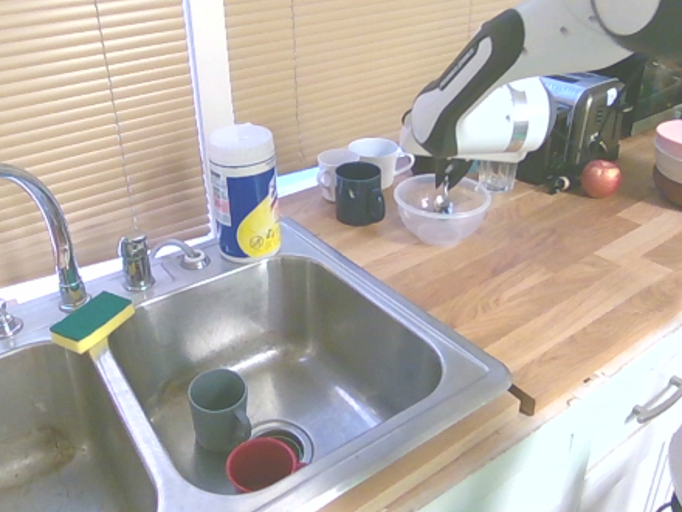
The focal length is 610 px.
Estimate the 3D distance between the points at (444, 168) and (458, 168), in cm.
2.3
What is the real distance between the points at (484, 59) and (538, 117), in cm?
16.1
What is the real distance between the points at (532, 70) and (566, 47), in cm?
4.5
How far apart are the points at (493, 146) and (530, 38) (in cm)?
20.2
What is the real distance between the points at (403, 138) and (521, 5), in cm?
36.7
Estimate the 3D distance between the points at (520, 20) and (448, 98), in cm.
13.6
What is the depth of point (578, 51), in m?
0.58
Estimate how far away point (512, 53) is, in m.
0.62
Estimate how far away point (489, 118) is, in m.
0.76
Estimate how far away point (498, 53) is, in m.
0.63
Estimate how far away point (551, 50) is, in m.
0.59
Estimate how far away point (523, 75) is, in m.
0.63
